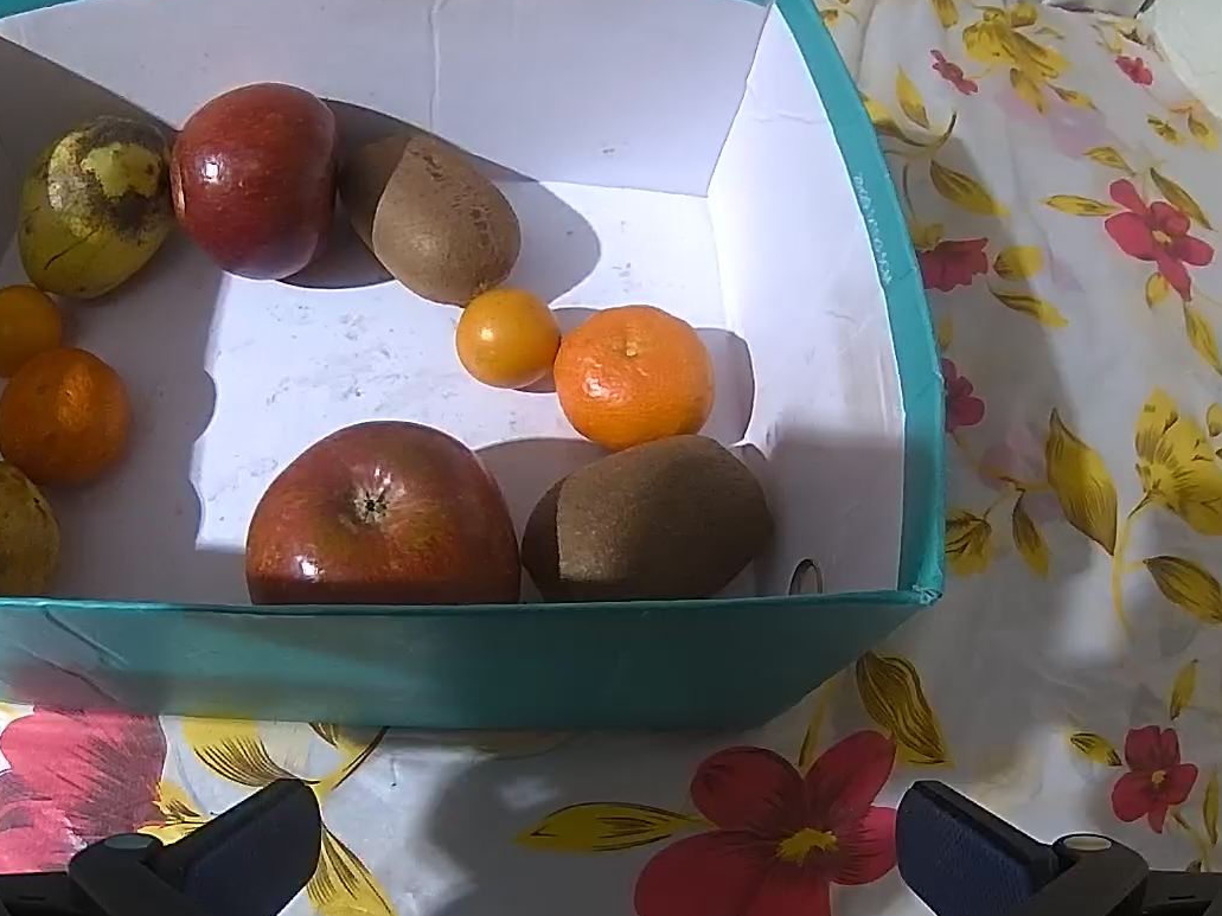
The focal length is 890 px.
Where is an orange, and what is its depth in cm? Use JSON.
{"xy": [635, 367], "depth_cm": 24.1}
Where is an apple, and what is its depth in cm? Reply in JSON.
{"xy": [385, 512], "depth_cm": 19.7}
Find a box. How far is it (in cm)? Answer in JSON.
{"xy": [667, 122], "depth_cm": 27.6}
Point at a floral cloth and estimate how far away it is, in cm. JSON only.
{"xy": [1201, 629], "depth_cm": 27.6}
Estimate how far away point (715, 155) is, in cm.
29.0
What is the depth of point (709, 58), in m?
0.247
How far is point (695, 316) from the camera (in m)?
0.289
